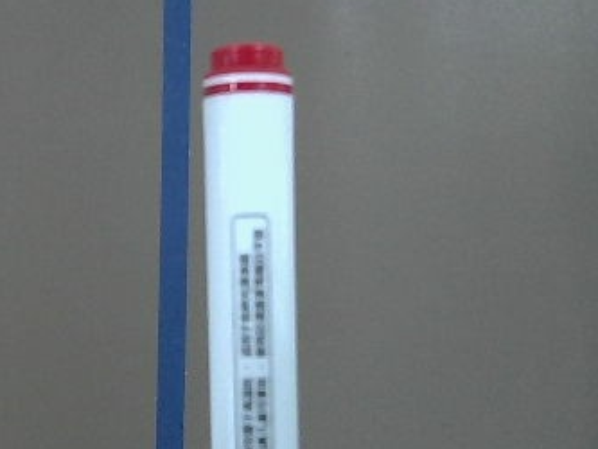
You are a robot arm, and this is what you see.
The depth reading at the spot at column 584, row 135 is 32.7 centimetres.
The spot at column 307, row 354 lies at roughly 30.9 centimetres from the camera.
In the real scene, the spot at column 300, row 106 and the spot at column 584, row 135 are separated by 10.7 centimetres, point to point.
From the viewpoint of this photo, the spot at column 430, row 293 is 31.7 centimetres away.
